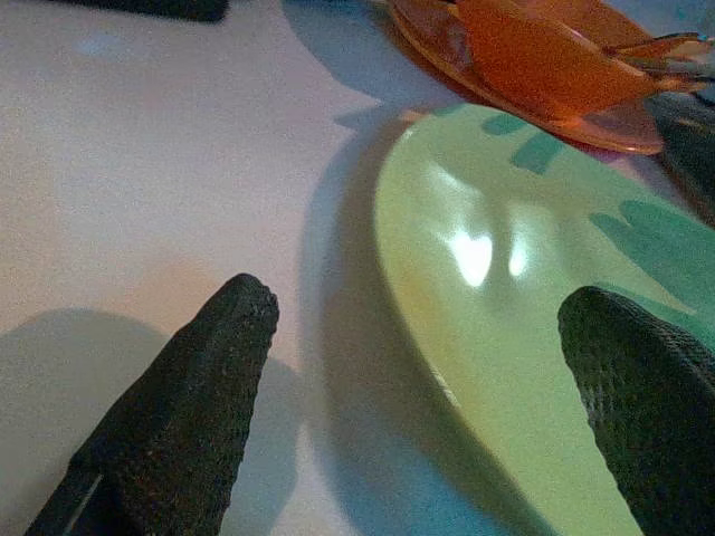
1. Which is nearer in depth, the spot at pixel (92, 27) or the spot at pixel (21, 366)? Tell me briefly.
The spot at pixel (21, 366) is closer.
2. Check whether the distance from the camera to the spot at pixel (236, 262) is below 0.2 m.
yep
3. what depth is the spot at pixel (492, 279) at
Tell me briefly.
Maybe 0.176 m.
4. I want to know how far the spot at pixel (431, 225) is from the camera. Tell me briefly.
It's about 0.176 m away.
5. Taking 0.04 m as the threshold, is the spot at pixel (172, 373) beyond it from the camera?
yep
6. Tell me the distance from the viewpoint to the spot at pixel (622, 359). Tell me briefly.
Roughly 0.080 m from the viewpoint.
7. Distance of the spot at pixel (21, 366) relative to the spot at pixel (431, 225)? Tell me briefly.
Best guess: 0.135 m.
